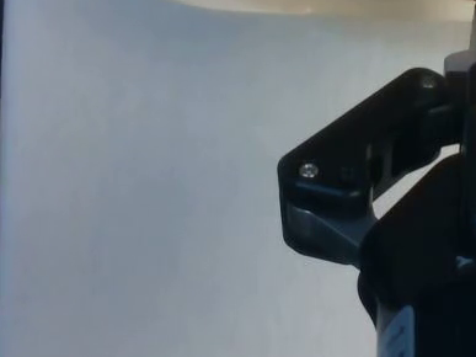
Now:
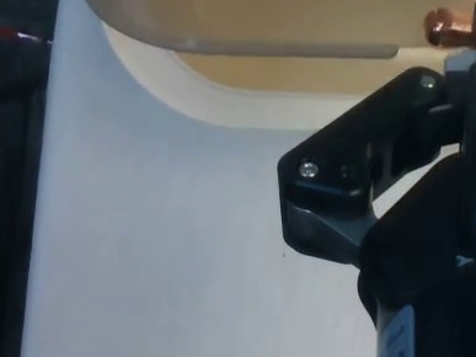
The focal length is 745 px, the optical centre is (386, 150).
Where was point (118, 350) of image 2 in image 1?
[103, 266]
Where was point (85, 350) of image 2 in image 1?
[66, 265]
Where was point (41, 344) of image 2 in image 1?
[16, 258]
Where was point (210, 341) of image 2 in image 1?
[206, 258]
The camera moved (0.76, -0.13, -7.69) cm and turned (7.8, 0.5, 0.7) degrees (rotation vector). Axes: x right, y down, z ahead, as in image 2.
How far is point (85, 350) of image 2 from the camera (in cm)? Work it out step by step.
In image 1: (66, 265)
Lens distortion: small
Corrected for the turn = (66, 265) rotated by (-7.8, -0.5, -0.7) degrees = (50, 377)
Parallax in x = 50 − 85 = -35 px
Pixels from centre = 50 − 386 = -336 px
Depth = (focal length × move right − pixels from centre × move ahead) ÷ parallax = (745 × 0.76 − (-336) × (-7.69)) ÷ (-35) = (566.2 − 2583.84) ÷ (-35) = -2017.64 ÷ (-35) = 57.6 cm
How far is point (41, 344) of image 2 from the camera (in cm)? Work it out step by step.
In image 1: (16, 258)
Lens distortion: too large to triangulate
Depth ≈ 56.7 cm
